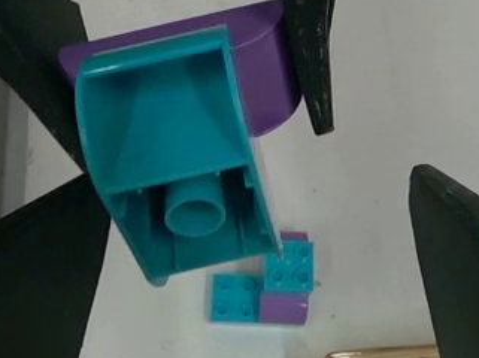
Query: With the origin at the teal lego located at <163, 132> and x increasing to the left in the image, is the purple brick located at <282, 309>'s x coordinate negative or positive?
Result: Negative
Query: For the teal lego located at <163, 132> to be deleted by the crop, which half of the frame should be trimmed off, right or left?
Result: Left
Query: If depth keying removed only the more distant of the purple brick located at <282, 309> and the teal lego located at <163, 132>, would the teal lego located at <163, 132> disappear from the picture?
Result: No
